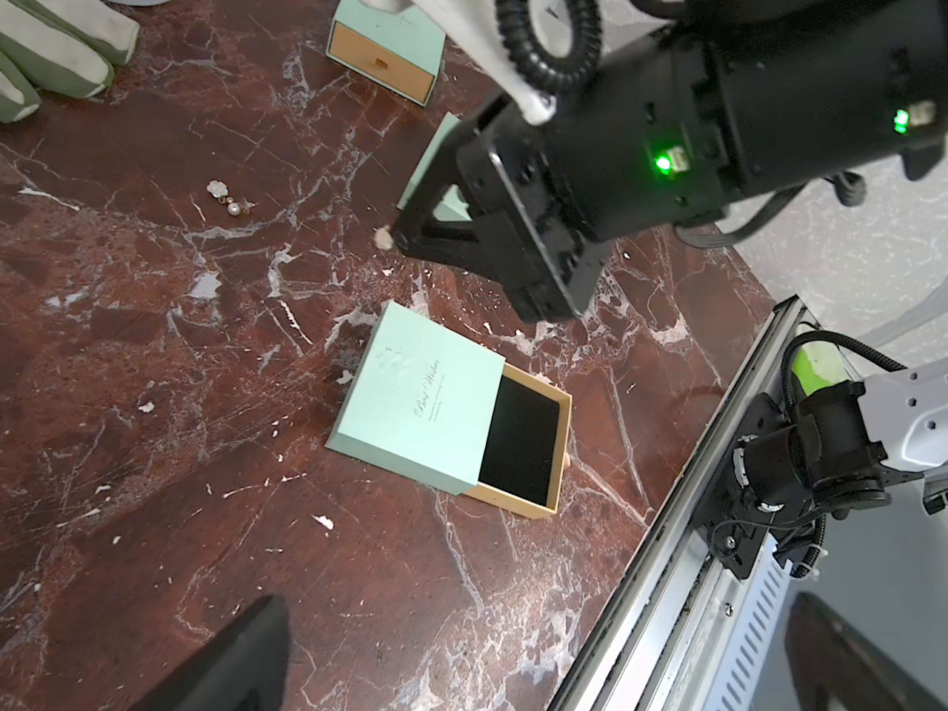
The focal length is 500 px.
Operator: Looking down the gripper's axis, how far ahead of the tips is the box at [444, 416]? I need it in centimetres. Spell it out.
Robot: Twenty-one centimetres
Operator: Lateral shift needed to align the end effector with the box at [444, 416]? I need it in centimetres. Spell it out.
Robot: Left by six centimetres
